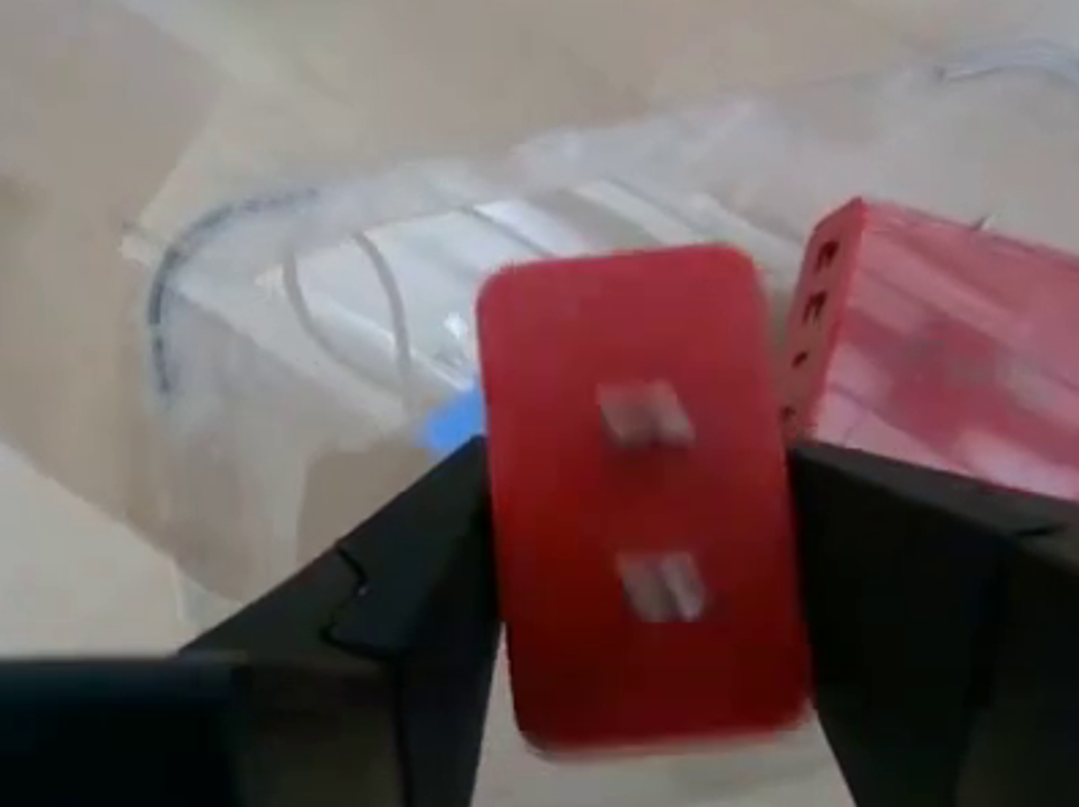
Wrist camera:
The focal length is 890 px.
Stretching a string straight from the camera to each, which of the red cube at <993, 357> or the flat red block at <640, 493> needs less string?
The flat red block
From the camera's view, a person staring at the flat red block at <640, 493> hears 'look at the red cube at <993, 357>'. Which way do they turn, left or right?
Right
Which is horizontally closer to the right edge of the image, the flat red block at <640, 493> or the red cube at <993, 357>?
The red cube
Turn the image a quarter turn counterclockwise. Which of the flat red block at <640, 493> or the red cube at <993, 357> would then be further left?
The red cube
